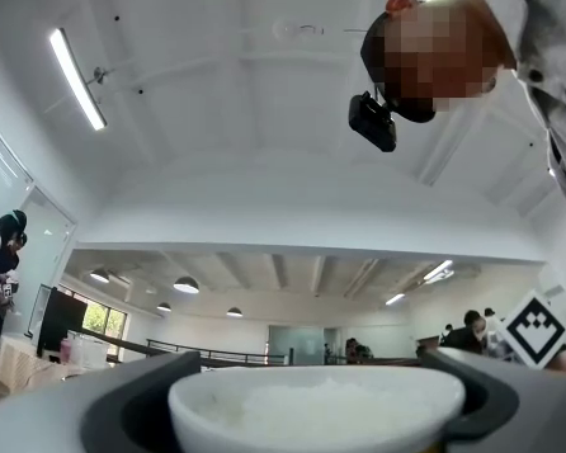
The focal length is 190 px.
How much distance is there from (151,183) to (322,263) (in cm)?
422.7

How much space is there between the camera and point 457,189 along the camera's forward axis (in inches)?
95.78

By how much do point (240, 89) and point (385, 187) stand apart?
2.30 metres

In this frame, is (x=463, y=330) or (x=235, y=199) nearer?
(x=463, y=330)

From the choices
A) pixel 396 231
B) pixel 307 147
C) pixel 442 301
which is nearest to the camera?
pixel 396 231

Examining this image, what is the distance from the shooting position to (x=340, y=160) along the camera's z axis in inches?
110.90

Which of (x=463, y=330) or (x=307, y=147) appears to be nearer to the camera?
(x=463, y=330)

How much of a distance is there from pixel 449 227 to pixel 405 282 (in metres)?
4.08

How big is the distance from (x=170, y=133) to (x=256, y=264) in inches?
168.81

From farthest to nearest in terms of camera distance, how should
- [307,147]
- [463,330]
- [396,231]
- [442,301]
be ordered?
[442,301] → [307,147] → [396,231] → [463,330]

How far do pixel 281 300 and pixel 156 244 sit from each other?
219.16 inches

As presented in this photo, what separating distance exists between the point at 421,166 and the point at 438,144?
0.47m

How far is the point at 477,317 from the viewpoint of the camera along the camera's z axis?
1256 mm

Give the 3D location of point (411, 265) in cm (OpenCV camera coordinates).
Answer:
(377.5, 106.8, 476.7)

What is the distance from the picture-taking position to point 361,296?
21.543ft

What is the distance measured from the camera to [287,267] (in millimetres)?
6068

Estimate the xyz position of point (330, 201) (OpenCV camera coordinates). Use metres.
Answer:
(0.580, -0.323, 2.324)

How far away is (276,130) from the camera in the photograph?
105.47 inches

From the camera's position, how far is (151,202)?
8.590ft

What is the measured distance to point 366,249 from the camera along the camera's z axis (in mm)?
1882

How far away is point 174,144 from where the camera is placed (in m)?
2.91

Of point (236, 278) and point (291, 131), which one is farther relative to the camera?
point (236, 278)

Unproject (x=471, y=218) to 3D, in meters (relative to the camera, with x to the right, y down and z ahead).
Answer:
(2.767, -0.232, 2.076)
